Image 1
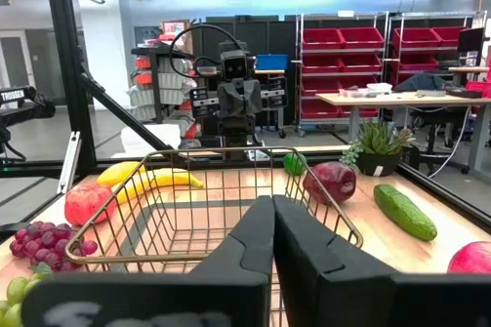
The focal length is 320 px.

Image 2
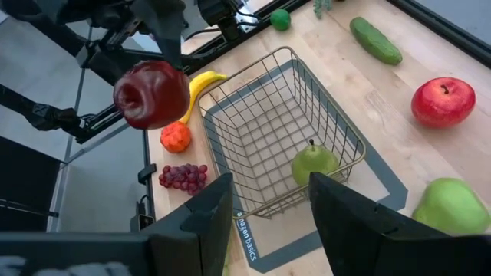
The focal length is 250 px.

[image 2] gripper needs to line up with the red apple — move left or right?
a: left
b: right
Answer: b
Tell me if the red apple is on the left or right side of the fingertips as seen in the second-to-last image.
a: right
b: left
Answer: a
